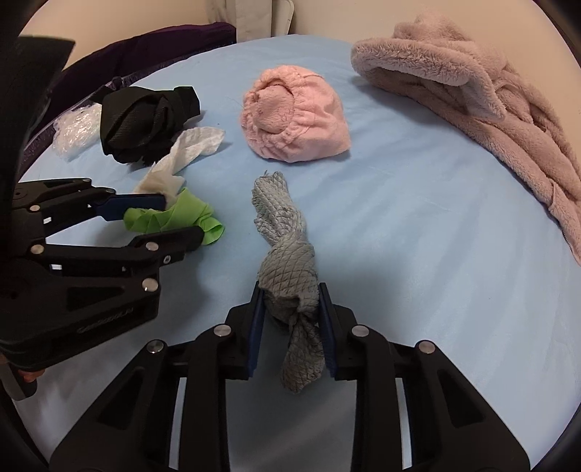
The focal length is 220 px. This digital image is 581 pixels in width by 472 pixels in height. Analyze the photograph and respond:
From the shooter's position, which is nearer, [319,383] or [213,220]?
[319,383]

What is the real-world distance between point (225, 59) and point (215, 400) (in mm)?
558

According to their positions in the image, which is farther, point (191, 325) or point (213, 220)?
point (213, 220)

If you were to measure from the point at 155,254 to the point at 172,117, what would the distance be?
145 mm

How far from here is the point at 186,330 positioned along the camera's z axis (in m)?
0.115

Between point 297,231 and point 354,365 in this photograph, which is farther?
point 297,231

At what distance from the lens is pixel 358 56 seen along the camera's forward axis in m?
0.209

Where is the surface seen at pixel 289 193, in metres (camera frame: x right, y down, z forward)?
(-0.001, -0.030, 0.165)

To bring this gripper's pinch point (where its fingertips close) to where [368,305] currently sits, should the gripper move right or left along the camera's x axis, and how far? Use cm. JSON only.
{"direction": "right", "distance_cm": 4.6}

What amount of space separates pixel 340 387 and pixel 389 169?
17.4 cm

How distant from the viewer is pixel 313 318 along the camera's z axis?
4.22 inches

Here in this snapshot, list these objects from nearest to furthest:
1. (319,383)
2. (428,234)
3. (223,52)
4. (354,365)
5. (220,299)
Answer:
1. (354,365)
2. (319,383)
3. (220,299)
4. (428,234)
5. (223,52)

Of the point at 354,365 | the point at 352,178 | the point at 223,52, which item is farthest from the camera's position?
the point at 223,52

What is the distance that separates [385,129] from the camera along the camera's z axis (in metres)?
0.214

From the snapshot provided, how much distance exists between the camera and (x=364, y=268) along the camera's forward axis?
0.443ft

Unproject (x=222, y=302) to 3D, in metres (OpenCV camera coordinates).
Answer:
(-0.041, 0.041, 0.125)

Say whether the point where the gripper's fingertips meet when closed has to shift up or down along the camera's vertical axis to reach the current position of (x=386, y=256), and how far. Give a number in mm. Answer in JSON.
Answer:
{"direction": "up", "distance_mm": 21}

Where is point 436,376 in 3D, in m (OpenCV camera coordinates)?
(0.046, 0.046, 0.048)

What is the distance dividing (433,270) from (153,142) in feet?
0.839

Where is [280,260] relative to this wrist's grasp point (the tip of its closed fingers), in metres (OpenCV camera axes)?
(-0.007, -0.022, -0.014)

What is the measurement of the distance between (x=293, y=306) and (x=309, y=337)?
18mm

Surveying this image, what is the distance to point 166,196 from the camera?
0.149 meters

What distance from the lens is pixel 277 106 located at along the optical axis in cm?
13.8

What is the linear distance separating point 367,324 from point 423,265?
5.9 cm

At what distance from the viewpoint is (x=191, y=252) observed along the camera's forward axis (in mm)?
141

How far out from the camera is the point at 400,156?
191 millimetres

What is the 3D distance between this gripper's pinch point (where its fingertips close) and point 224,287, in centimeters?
4.1
